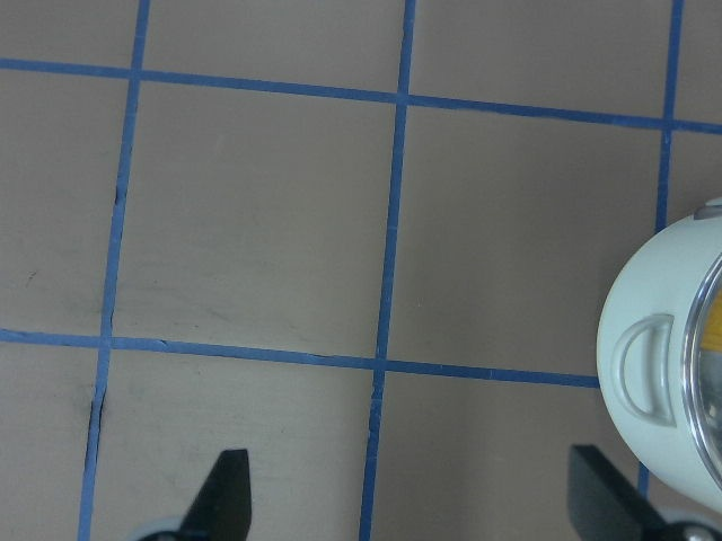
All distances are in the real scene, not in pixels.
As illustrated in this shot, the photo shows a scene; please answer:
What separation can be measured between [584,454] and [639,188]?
40.5 cm

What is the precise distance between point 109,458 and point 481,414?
1.063 ft

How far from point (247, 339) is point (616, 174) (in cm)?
36.3

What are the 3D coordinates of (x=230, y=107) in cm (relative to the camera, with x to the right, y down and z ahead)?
(-12.1, -14.6, 46.9)

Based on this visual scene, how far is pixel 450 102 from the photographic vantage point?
473 mm

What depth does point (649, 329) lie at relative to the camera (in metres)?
0.35

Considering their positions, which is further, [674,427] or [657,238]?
[657,238]

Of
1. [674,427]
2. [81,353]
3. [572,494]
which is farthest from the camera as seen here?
[81,353]

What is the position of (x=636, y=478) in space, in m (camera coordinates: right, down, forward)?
(0.239, 0.184, 0.458)

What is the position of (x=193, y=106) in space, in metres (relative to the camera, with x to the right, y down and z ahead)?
(-0.155, -0.146, 0.468)

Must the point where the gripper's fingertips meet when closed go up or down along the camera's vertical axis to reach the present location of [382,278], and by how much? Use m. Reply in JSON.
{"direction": "up", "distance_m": 0.050}

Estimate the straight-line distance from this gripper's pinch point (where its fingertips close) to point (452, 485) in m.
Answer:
0.33

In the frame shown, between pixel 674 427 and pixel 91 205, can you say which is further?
pixel 91 205

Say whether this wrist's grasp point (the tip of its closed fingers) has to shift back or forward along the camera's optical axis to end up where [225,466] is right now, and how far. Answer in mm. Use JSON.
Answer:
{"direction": "back", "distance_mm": 27}

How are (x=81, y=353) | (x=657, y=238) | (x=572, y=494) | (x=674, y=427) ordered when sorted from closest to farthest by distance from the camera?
(x=572, y=494)
(x=674, y=427)
(x=657, y=238)
(x=81, y=353)

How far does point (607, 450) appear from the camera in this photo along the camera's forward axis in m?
0.46

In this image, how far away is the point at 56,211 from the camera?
460mm

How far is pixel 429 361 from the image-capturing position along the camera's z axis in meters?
0.46

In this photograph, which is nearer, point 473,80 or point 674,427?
point 674,427

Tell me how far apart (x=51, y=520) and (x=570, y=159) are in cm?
55.5

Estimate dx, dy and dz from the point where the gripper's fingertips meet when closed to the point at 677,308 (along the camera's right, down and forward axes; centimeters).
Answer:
(19.5, -3.3, 18.6)

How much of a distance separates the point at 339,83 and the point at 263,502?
14.77 inches

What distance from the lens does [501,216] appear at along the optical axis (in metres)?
0.47

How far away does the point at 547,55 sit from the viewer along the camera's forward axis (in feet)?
1.57

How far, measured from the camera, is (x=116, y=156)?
46.4 cm

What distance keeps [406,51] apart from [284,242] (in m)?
0.21

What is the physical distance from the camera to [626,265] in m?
0.43
